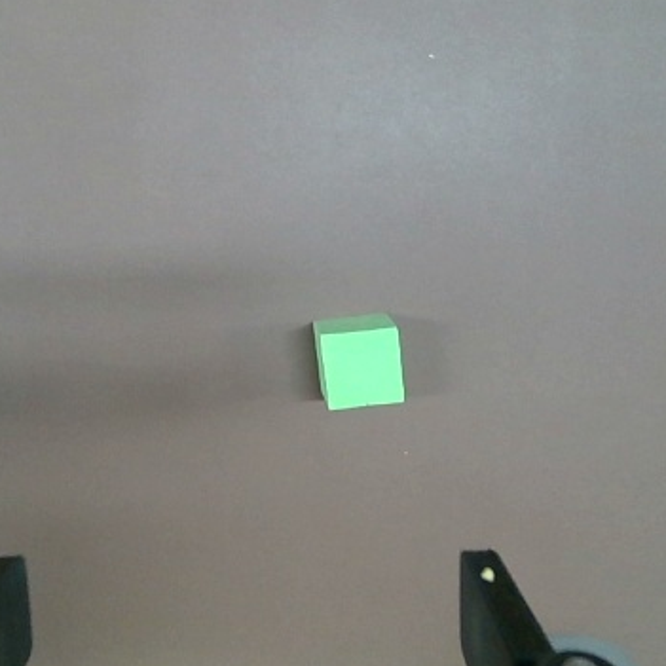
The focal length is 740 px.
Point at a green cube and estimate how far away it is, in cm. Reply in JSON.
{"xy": [355, 348], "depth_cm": 55.6}
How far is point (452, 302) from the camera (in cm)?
61.0
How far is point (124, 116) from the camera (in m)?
0.579
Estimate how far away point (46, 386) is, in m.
0.614
